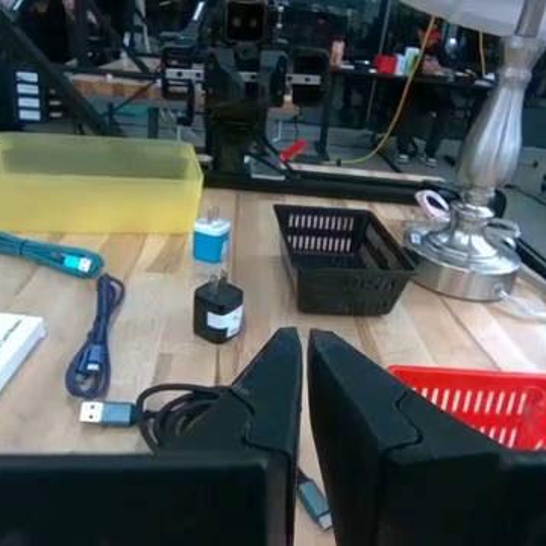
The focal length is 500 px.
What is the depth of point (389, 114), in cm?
415.7
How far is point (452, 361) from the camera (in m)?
0.40
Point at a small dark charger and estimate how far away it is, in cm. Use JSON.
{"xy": [216, 294], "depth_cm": 38.5}
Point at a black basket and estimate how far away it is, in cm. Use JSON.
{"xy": [331, 234], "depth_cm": 55.6}
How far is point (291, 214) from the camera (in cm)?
54.3
